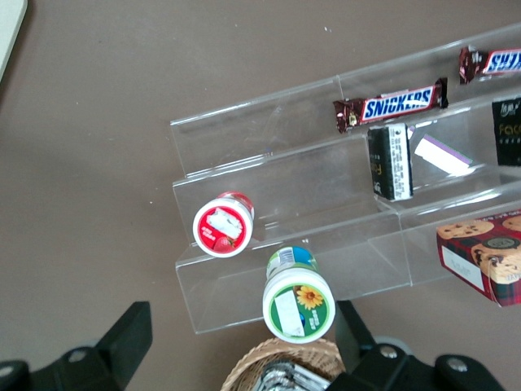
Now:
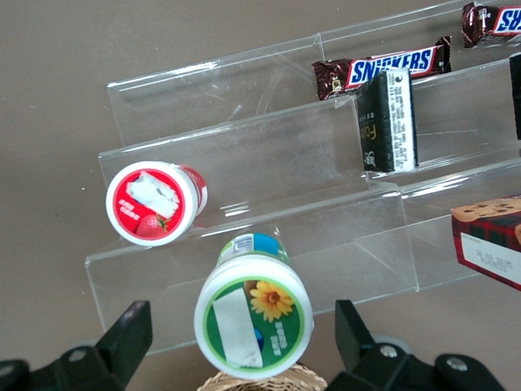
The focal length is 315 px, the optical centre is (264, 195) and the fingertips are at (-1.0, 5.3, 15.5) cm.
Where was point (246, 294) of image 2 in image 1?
[294, 293]
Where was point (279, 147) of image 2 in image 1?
[308, 175]
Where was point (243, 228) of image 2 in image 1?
[285, 241]
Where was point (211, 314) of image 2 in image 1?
[273, 305]
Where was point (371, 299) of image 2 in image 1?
[376, 291]
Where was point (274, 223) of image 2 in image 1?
[306, 237]
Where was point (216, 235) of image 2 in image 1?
[266, 247]
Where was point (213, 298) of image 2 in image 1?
[275, 296]
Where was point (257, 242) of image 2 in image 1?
[296, 255]
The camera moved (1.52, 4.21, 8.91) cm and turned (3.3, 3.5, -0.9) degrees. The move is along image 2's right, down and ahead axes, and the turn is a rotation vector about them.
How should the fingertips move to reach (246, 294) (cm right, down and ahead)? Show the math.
In image 1: (294, 293)
Lens distortion: small
With the camera's turn undone = (294, 293) rotated by (-3.3, -3.5, 0.9) degrees = (273, 313)
Shift in x = 273 - 246 = 27 px
Pixels from centre = 273 - 264 = 9 px
Depth = (focal length × move right - pixels from centre × move ahead) / shift = (315 × 1.52 - 9 × 8.91) / 27 = (478.8 - 80.19) / 27 = 398.61 / 27 = 14.8 cm
Right of the camera = (x - centre x) × depth / focal length = (246 - 264) × 14.8 / 315 = -0.8 cm
Down from the camera = (y - centre y) × depth / focal length = (294 - 195) × 14.8 / 315 = 4.7 cm
From the fingertips = (right, down, depth) - fingertips = (-0.8, 4.7, 14.8) - (-1.0, 5.3, 15.5) = (0.2, -0.6, -0.7) cm
Would the fingertips close on that exact spot? yes
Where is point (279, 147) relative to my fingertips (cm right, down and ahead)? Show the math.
In image 1: (308, 175)
Lens distortion: small
With the camera's turn undone = (308, 175) rotated by (-3.3, -3.5, 0.9) degrees = (289, 194)
Shift in y = 194 - 147 = 47 px
Pixels from centre = 194 - 195 = -1 px
Depth = (focal length × move down - pixels from centre × move ahead) / shift = (315 × 4.21 - (-1) × 8.91) / 47 = (1326.15 - (-8.91)) / 47 = 1335.06 / 47 = 28.4 cm
Right of the camera = (x - centre x) × depth / focal length = (279 - 264) × 28.4 / 315 = 1.4 cm
Down from the camera = (y - centre y) × depth / focal length = (147 - 195) × 28.4 / 315 = -4.3 cm
From the fingertips = (right, down, depth) - fingertips = (1.4, -4.3, 28.4) - (-1.0, 5.3, 15.5) = (2.4, -9.6, 12.9) cm
Would the fingertips close on that exact spot? no
